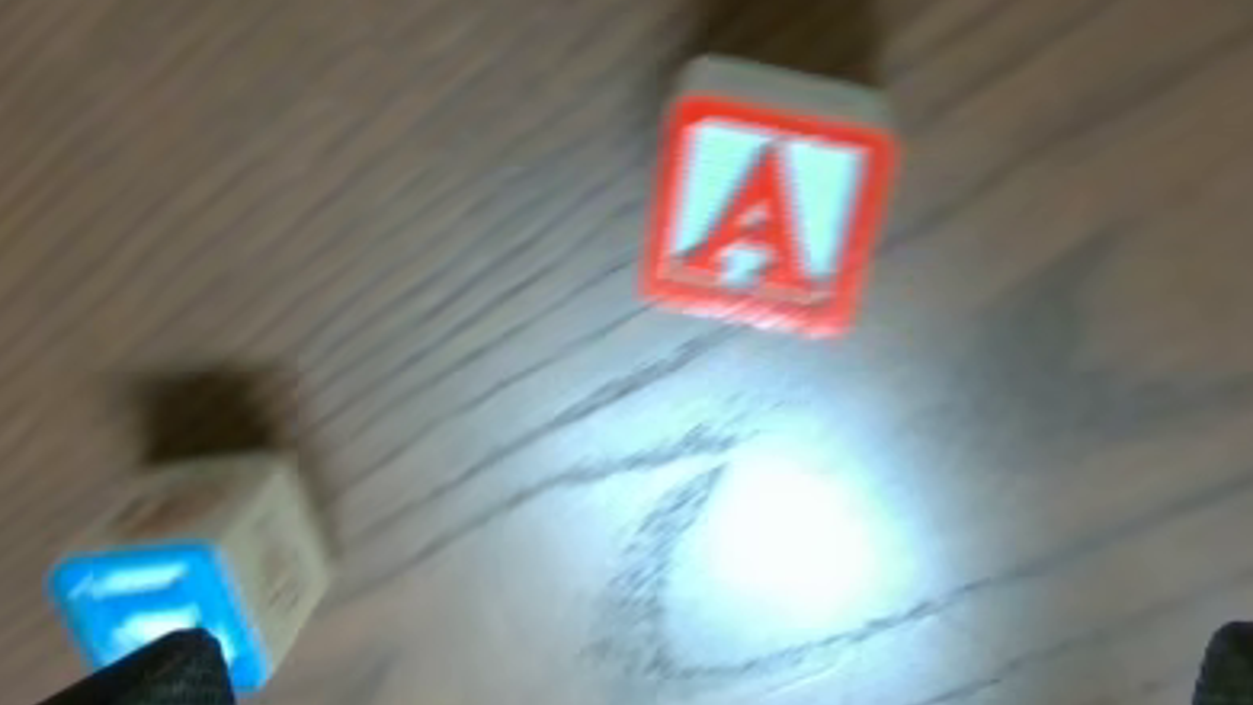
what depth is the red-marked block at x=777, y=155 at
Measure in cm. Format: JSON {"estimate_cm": 13.6}
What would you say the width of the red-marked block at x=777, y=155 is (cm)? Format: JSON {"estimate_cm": 3.0}
